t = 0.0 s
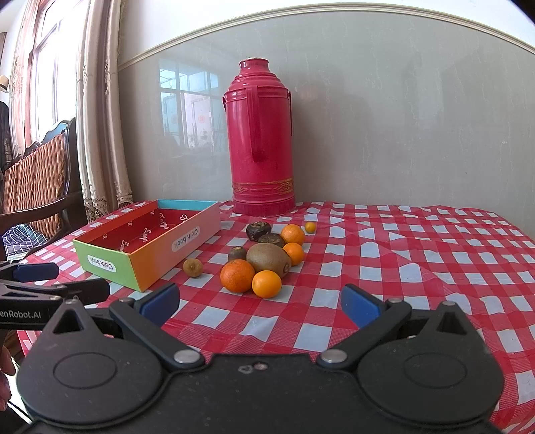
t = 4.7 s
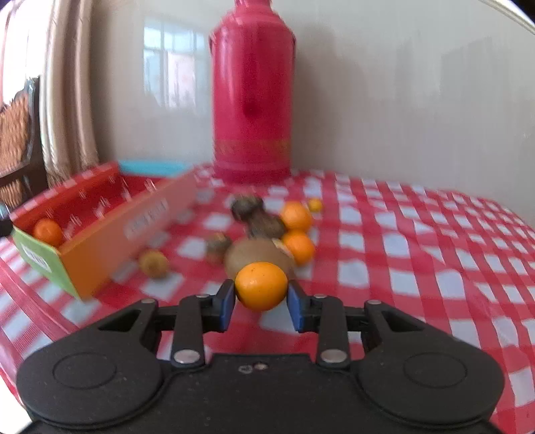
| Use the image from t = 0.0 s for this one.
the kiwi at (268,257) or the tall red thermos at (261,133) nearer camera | The kiwi. |
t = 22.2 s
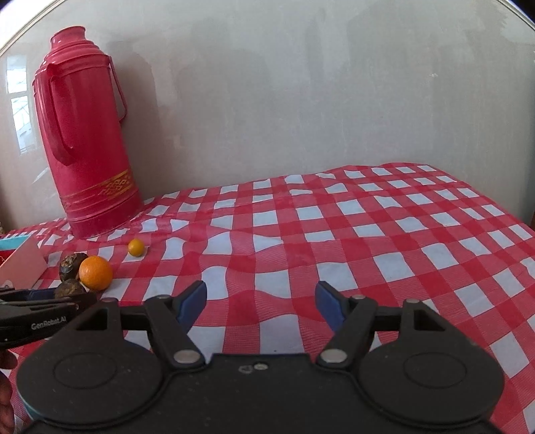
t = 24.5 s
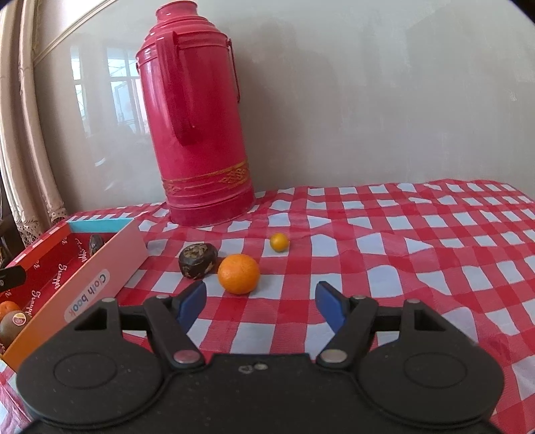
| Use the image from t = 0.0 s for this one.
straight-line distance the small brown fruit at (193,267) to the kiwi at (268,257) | 104mm. |
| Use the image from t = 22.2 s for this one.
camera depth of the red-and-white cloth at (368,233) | 251mm. |
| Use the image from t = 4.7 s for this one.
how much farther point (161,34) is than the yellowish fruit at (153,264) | 255mm. |
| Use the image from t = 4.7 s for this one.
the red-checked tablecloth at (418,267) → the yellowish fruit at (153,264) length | 269mm. |
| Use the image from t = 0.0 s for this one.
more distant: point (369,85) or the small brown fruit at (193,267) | Point (369,85). |
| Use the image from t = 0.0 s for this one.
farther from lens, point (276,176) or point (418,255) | Point (276,176). |
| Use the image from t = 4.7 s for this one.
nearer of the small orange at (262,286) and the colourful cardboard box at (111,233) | The small orange. |
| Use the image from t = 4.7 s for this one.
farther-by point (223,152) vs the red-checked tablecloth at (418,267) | 191mm. |
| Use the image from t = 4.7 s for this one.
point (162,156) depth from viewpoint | 625mm. |
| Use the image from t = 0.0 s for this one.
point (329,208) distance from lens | 558mm. |
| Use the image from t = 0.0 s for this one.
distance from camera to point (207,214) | 438mm. |
